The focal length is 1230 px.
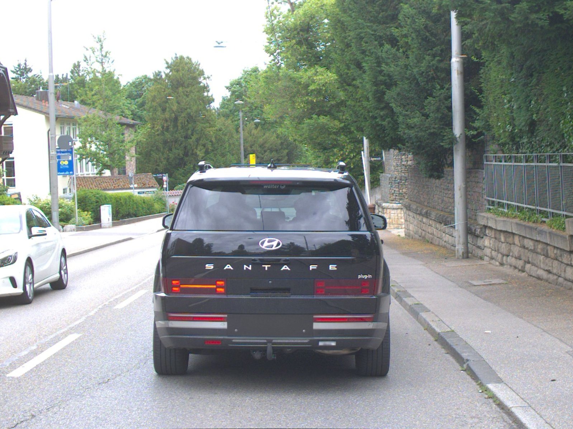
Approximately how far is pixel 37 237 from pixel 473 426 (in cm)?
1106

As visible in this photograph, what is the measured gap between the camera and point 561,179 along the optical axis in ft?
55.9

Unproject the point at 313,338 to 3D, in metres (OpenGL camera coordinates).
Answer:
(0.19, -0.87, -8.66)

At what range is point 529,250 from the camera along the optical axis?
19167 mm

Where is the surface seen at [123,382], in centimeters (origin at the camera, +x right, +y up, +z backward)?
(-130, -133, -972)

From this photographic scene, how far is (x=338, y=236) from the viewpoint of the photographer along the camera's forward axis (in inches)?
351

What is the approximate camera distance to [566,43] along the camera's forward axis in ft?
47.4

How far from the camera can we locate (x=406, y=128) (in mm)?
28542

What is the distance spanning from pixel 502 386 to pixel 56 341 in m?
4.82

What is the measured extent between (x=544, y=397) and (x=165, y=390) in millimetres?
2827

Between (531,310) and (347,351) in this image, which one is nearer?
(347,351)

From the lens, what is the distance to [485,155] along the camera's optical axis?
25.6 meters

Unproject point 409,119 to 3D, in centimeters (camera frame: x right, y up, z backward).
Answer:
(251, 192, -2506)

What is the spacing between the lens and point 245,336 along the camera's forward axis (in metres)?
8.97

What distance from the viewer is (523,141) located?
20.6m

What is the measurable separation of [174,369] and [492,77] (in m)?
13.8

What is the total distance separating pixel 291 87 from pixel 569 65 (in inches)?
1677

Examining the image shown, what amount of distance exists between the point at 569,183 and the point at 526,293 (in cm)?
170

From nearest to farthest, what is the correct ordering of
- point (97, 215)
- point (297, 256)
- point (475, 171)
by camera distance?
point (297, 256), point (475, 171), point (97, 215)

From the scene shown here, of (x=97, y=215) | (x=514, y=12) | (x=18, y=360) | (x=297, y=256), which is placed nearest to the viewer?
(x=297, y=256)

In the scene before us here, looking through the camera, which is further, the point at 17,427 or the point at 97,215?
the point at 97,215

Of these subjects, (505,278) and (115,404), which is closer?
(115,404)

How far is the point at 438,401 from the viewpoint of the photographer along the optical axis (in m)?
9.12
